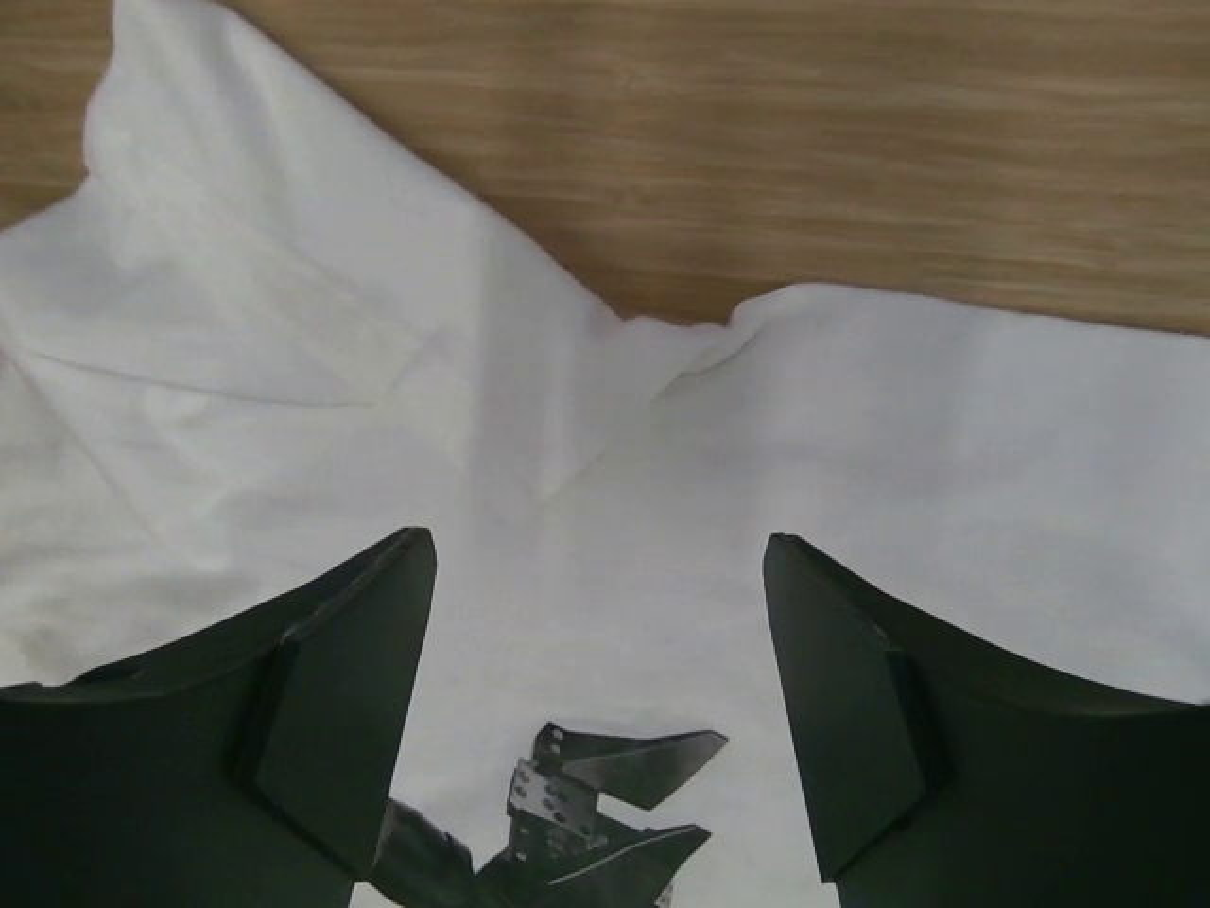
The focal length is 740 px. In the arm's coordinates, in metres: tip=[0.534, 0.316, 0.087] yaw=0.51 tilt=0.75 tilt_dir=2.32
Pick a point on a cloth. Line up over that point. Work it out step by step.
Cloth: at (284, 350)
Going straight down, the gripper lands at: (645, 482)
Error right in the image ≈ -0.112 m
Error up in the image ≈ 0.036 m
Image right, in the arm's axes = (cos(yaw), sin(yaw)) = (cos(0.51), sin(0.51)) = (0.873, 0.488)
Image up, in the arm's axes = (-sin(yaw), cos(yaw)) = (-0.488, 0.873)
Move = error right × image right + error up × image up = -0.112 × (0.873, 0.488) + 0.036 × (-0.488, 0.873) = (-0.115, -0.023) m
New position = tip + move = (0.534, 0.316) + (-0.115, -0.023) = (0.419, 0.293) m
Distance to move = √((-0.115)² + (-0.023)²) = 0.117 m
Lined up to begin with (within 0.02 m)? 0.117 ≥ 0.02, so no
